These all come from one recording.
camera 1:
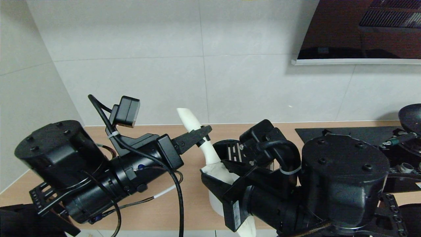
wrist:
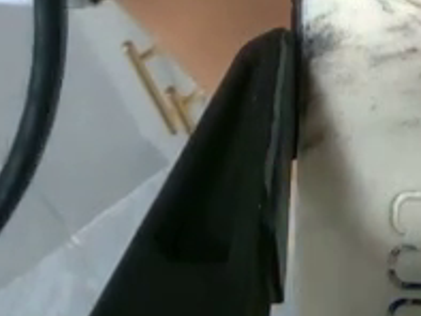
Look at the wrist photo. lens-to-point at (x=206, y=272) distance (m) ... 0.084
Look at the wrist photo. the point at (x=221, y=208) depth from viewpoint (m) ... 0.097
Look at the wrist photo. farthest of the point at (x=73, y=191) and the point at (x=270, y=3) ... point at (x=73, y=191)
